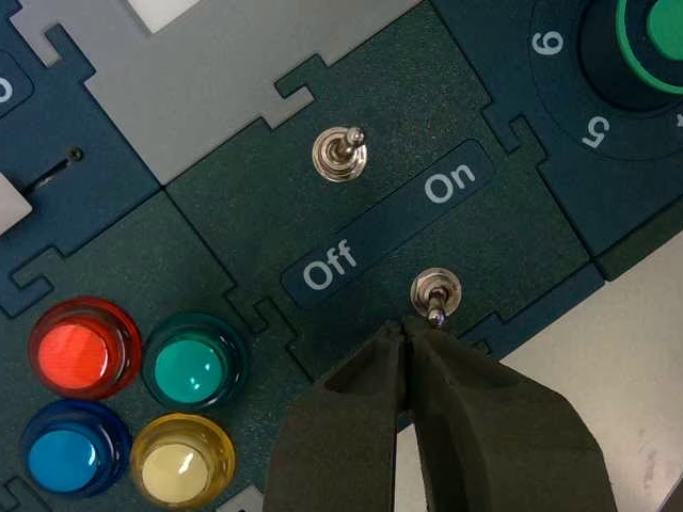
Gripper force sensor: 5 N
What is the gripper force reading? 5 N
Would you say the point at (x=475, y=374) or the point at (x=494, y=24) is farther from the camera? point at (x=494, y=24)
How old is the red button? I can't tell the red button's age from a photo.
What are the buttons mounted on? Dark interlocking puzzle-like panels
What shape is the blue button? Round
